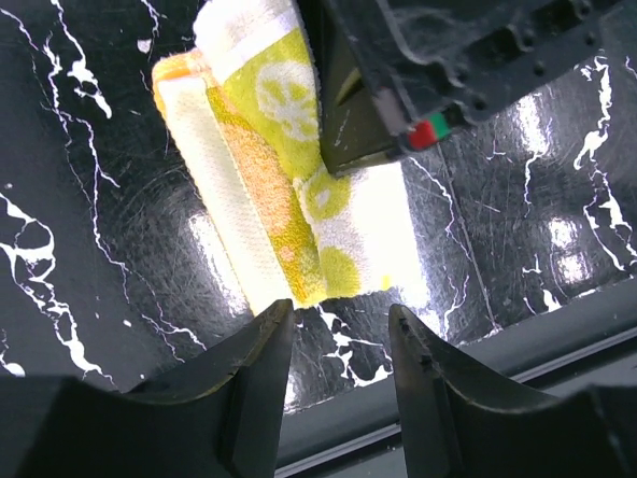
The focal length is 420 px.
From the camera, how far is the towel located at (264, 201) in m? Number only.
0.187
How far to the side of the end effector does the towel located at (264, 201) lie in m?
0.035 to the left
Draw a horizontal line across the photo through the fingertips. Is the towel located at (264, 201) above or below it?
above
